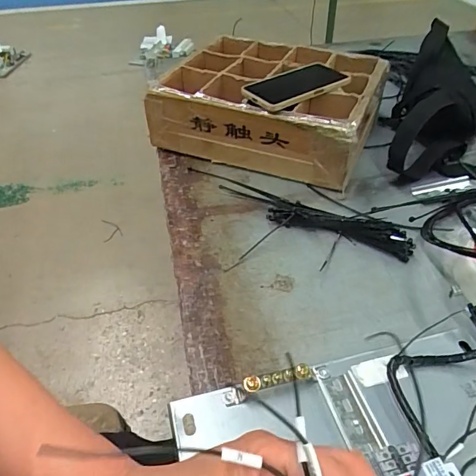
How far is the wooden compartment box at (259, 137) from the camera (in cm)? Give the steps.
Endpoints: (146, 91), (366, 142)
Real span ≈ 40.2 cm
Span in pixels = √((366 - 146)² + (142 - 91)²) = 226 px
Focal length ≈ 420 px
Depth = focal length · real span / span in pixels = 420 · 40.2 / 226 = 74.7 cm
